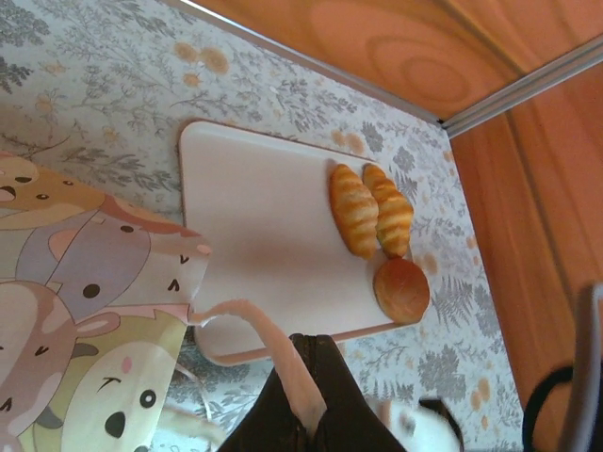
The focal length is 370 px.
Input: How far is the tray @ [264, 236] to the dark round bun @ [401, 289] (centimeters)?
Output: 21.0 cm
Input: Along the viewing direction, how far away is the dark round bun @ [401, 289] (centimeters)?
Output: 51.0 cm
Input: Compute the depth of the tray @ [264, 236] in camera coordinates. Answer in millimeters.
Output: 441 mm
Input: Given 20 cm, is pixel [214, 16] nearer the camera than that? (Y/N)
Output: N
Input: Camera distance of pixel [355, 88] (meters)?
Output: 0.685 m
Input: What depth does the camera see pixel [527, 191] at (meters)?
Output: 0.778 m
